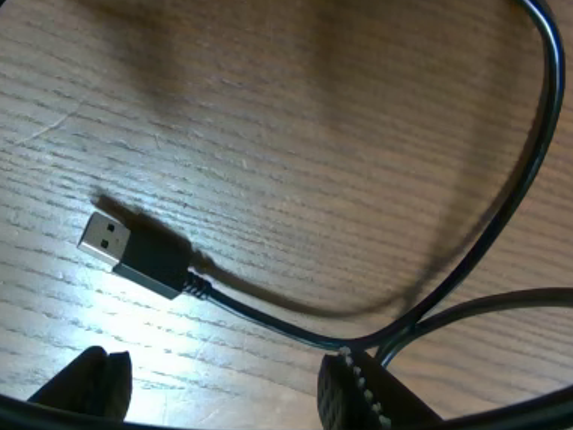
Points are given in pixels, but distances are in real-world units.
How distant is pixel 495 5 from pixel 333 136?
0.056m

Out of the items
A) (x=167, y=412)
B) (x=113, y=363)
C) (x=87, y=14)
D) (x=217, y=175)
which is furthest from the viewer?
(x=167, y=412)

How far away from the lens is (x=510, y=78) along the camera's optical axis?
150 mm

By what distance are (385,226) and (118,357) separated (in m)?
0.101

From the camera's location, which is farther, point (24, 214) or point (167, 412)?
point (167, 412)

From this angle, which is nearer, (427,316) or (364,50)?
(364,50)

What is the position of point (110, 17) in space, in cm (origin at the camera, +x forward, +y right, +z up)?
(12.1, -4.6, 5.1)

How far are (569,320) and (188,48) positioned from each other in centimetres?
17.0

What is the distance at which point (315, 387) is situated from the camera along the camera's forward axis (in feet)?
0.617

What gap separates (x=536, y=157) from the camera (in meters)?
0.162

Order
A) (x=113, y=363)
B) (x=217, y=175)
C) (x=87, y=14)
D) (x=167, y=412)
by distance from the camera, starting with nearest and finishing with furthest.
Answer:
(x=113, y=363)
(x=87, y=14)
(x=217, y=175)
(x=167, y=412)

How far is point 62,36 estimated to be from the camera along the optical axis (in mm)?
120

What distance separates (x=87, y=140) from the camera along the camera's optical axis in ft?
0.435

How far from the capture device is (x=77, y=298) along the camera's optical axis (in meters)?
0.153

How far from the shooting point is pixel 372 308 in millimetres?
177

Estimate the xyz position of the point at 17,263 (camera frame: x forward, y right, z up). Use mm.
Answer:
(144, -84, -15)

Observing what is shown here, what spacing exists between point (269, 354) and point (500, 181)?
3.80 inches

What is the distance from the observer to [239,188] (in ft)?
0.486

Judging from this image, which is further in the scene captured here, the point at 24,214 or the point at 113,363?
the point at 24,214

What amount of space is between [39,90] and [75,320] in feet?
0.250

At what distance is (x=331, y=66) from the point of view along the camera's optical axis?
0.138m

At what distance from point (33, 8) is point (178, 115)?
4.6 centimetres

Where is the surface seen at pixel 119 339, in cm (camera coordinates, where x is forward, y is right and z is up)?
(16.2, -5.7, -4.3)
